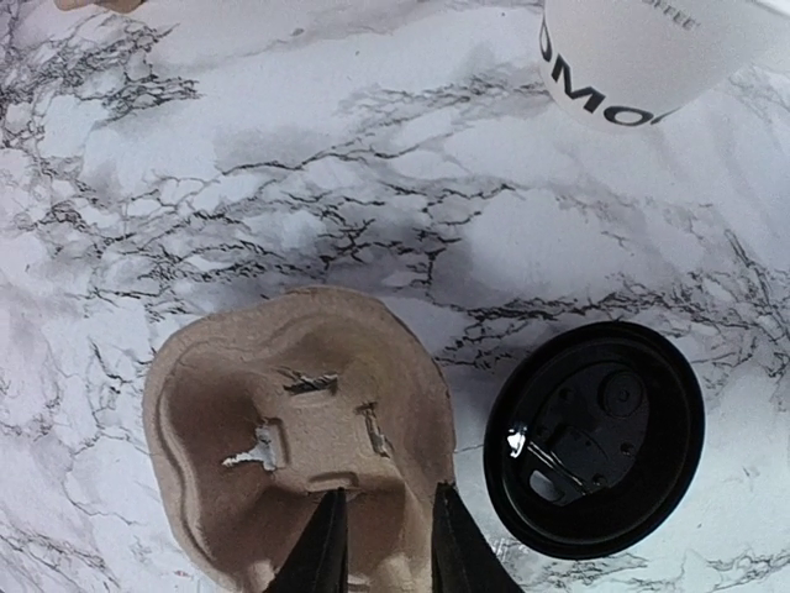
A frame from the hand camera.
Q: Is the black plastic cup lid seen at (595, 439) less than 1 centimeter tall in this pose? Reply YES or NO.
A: NO
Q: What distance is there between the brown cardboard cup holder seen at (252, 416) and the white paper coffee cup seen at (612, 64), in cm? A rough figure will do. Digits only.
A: 18
